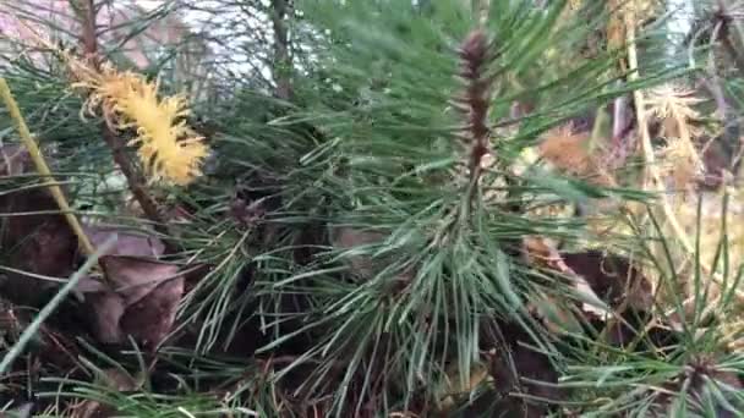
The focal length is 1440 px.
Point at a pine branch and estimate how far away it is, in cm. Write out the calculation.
Pixel: (475, 102)
Opposite edges: (471, 199), (475, 31)
Size in pixels = √((475 − 471)² + (199 − 31)²) = 168 px
True size ≈ 5.9 cm
Distance = focal length × true size ÷ size in pixels = 1440 × 5.9 ÷ 168 = 50.6 cm
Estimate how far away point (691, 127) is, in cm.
70.6
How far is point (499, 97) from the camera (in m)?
0.503
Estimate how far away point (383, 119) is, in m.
0.533
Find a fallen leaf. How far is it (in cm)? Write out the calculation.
Pixel: (136, 301)
Opposite edges: (98, 339), (171, 264)
Size in pixels = √((171 − 98)² + (339 − 264)²) = 105 px
True size ≈ 4.7 cm
Distance = focal length × true size ÷ size in pixels = 1440 × 4.7 ÷ 105 = 64.5 cm
